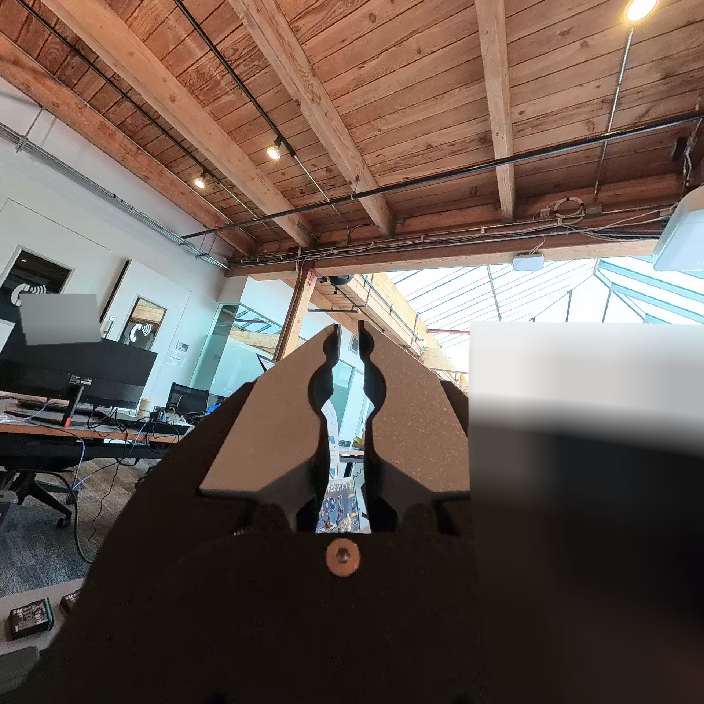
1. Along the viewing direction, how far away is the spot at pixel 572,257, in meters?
The camera is 2.585 m from the spot at pixel 572,257.
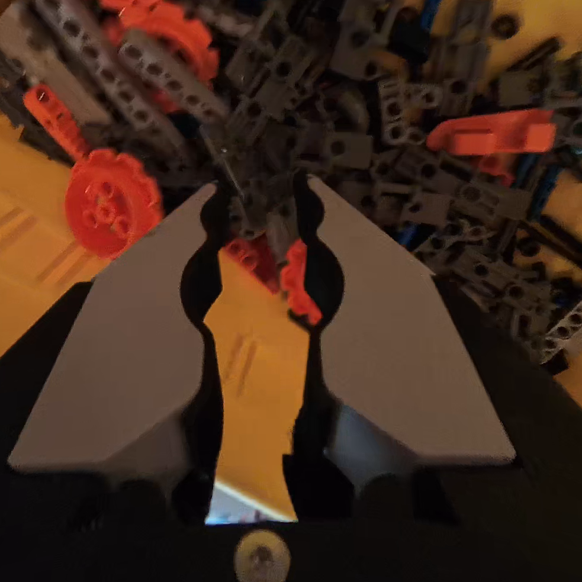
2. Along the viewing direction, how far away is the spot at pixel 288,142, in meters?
The camera is 0.160 m from the spot at pixel 288,142.
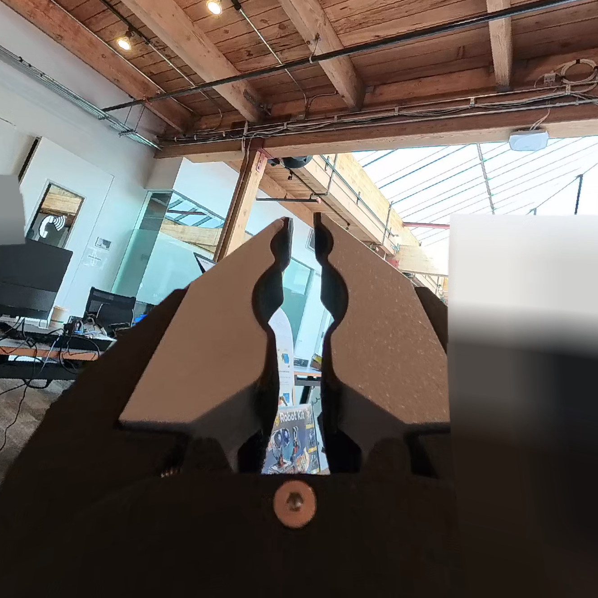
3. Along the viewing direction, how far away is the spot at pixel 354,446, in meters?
The camera is 0.451 m from the spot at pixel 354,446.
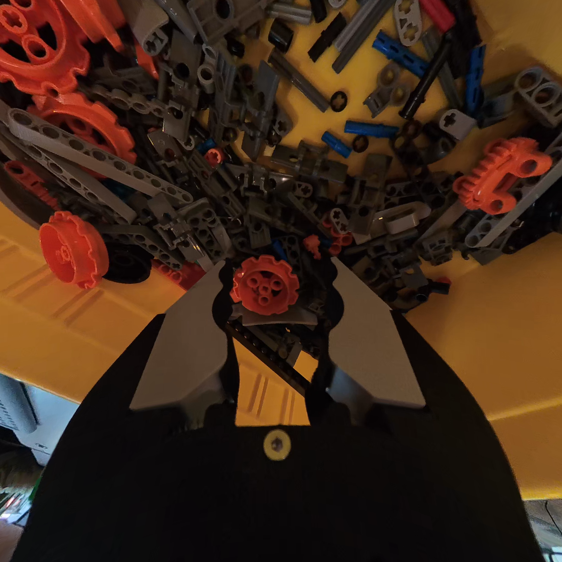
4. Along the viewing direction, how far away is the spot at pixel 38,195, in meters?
The camera is 0.124 m from the spot at pixel 38,195.
